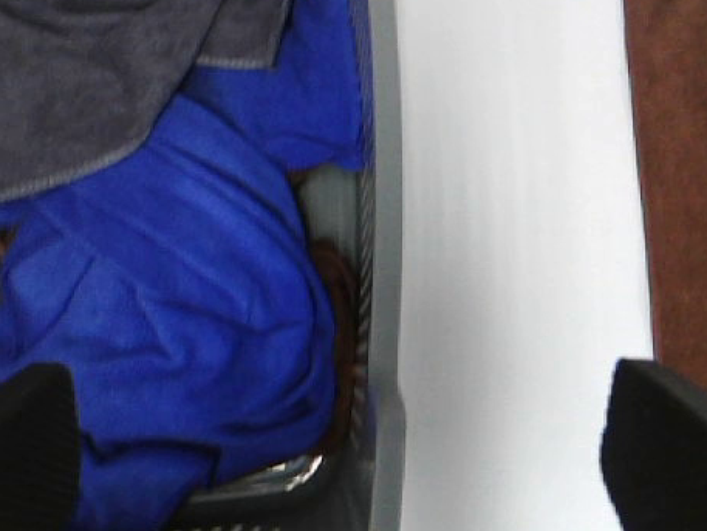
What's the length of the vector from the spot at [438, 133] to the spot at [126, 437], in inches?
Straight line: 9.7 inches.
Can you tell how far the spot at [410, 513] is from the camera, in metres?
Estimated at 0.431 metres.
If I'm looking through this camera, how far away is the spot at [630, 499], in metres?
Around 0.116 metres.
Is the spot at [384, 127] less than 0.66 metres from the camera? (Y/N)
Y
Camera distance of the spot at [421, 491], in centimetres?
Somewhere near 43.3 centimetres.
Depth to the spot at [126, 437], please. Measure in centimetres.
About 35.2 centimetres.
